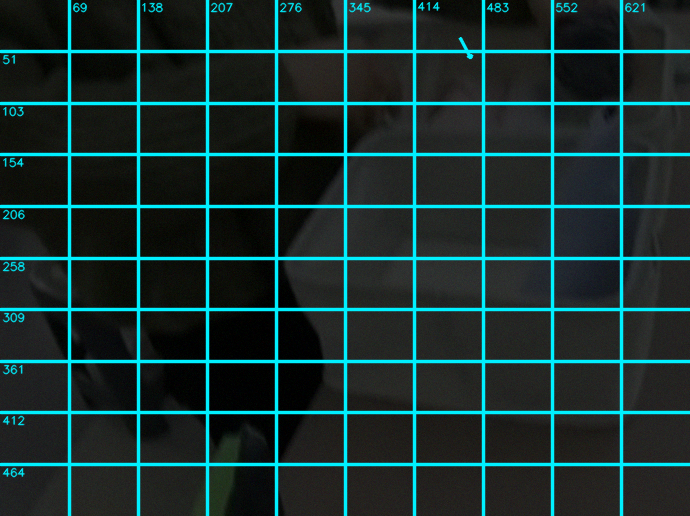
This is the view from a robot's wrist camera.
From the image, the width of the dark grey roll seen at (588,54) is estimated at 0.091 m.
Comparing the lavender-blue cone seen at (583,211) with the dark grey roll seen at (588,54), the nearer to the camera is the lavender-blue cone.
